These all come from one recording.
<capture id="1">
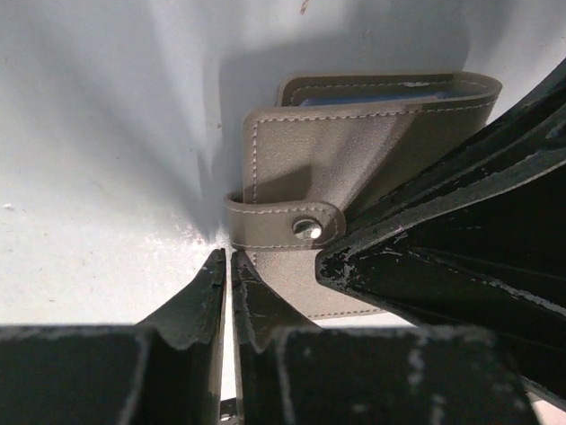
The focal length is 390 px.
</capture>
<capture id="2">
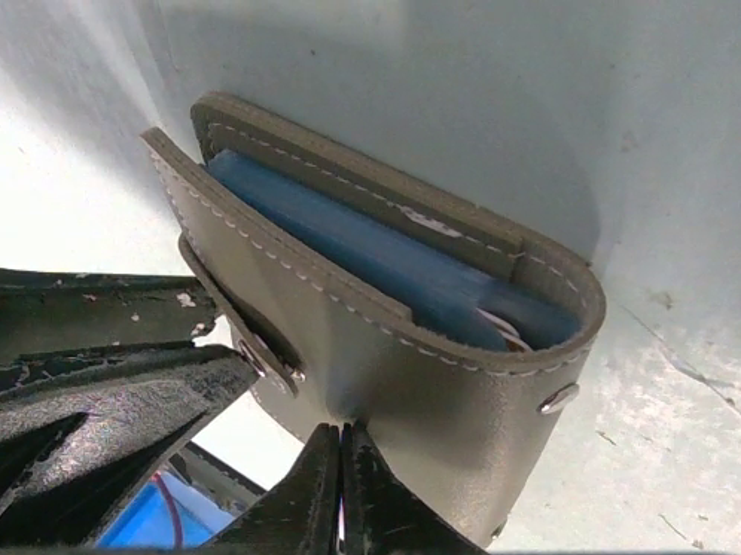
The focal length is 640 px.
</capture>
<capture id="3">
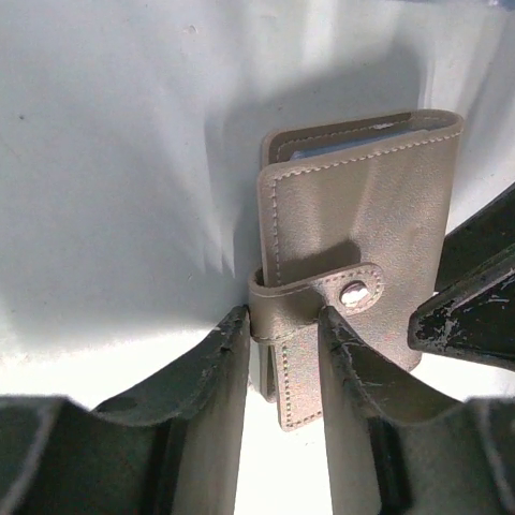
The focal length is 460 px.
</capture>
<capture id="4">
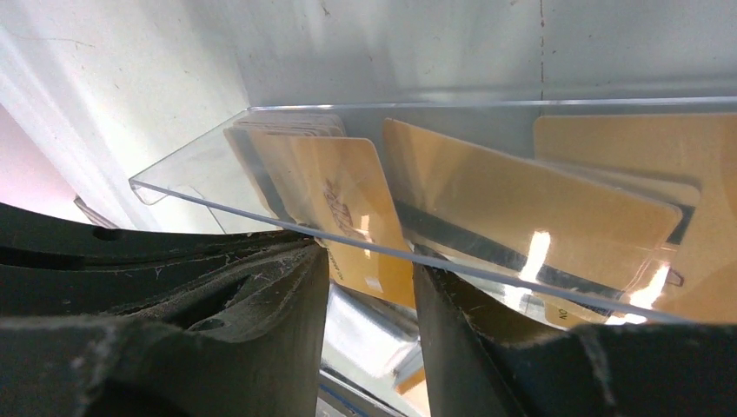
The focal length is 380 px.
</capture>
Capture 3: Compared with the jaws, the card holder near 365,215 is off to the right.
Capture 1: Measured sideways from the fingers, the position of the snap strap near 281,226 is 1.9cm right.
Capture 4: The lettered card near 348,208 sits 2.3cm from the gripper's fingertips.
